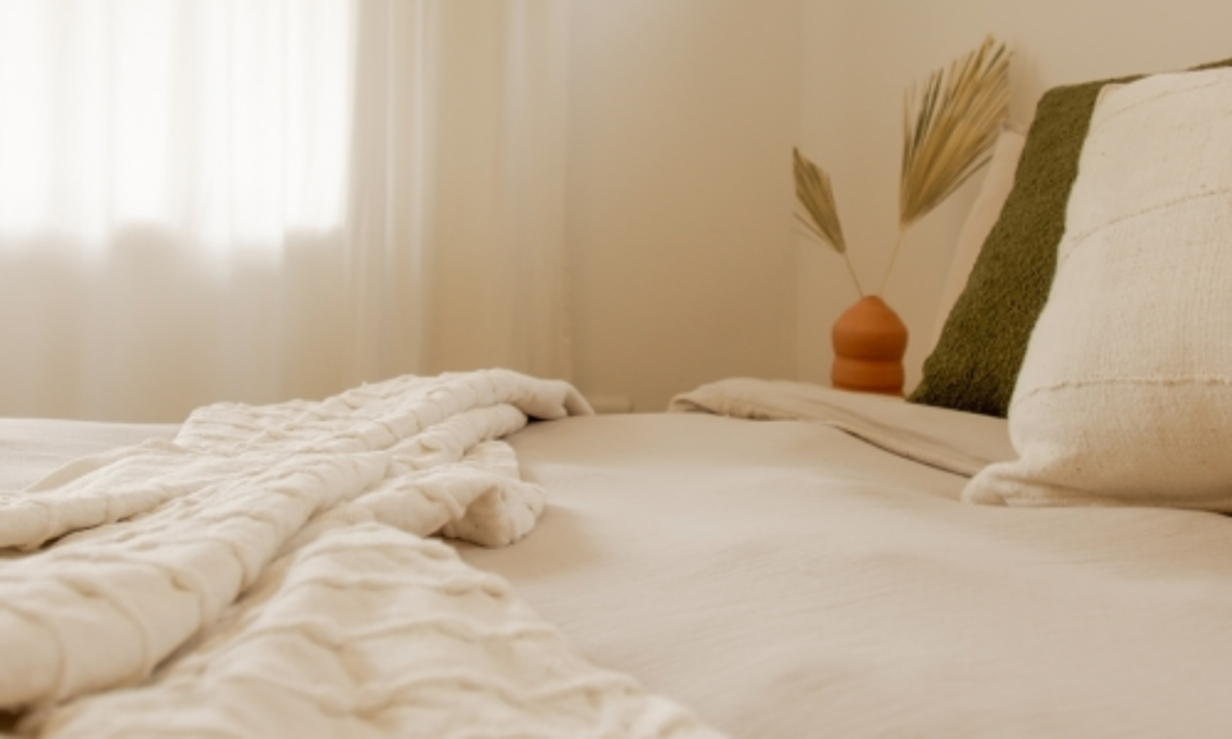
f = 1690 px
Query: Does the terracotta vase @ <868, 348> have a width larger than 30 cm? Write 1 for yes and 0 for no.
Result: 0
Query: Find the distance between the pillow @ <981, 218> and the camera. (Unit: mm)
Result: 2767
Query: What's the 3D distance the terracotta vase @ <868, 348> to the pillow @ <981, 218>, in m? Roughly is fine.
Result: 0.43
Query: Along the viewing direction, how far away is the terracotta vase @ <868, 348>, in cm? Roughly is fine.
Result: 312
